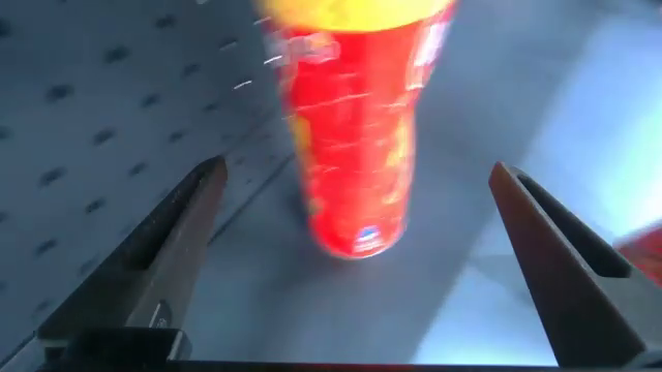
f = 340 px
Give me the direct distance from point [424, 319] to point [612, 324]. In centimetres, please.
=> 13.9 cm
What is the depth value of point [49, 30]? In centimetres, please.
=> 11.1 cm
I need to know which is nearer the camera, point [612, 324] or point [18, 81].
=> point [612, 324]
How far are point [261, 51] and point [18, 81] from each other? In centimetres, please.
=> 11.1 cm
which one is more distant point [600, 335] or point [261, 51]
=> point [261, 51]
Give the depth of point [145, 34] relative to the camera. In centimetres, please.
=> 13.6 cm
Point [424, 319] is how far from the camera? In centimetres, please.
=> 20.1 cm
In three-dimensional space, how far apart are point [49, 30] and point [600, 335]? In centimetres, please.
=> 17.7 cm
